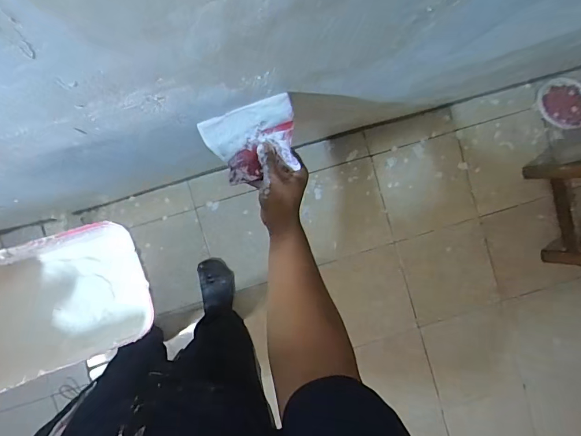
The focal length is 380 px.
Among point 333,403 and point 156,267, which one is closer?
point 333,403

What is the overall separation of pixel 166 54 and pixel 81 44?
0.207ft

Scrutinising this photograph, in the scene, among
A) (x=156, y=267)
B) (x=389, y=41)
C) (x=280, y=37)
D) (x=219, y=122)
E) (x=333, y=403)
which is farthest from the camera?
(x=156, y=267)

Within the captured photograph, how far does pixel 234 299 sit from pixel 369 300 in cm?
44.0

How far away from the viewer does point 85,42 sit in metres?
0.215

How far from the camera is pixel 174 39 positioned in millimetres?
249

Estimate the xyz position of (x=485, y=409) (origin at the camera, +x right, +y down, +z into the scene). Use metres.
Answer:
(0.627, 0.622, 1.311)

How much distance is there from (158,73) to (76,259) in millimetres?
197

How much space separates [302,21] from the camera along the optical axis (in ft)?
0.956

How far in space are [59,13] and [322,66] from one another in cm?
29.8

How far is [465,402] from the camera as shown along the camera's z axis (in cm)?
129.2

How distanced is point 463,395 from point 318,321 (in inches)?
43.12

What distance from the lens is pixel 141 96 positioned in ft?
1.086

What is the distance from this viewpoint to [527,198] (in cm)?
130.8

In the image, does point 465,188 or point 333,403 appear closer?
point 333,403

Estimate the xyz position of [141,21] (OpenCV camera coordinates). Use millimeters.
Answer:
(-87, -115, 216)

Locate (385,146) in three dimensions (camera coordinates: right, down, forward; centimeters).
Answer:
(30.3, -23.0, 126.7)

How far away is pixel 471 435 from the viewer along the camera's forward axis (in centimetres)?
133.5

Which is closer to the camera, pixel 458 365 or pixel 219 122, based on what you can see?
pixel 219 122

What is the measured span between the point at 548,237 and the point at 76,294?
135.6cm

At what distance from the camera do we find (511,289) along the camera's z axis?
1.377m

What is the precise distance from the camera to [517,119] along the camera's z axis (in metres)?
1.333

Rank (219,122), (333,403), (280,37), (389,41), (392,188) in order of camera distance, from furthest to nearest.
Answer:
(392,188) > (219,122) > (389,41) > (333,403) > (280,37)
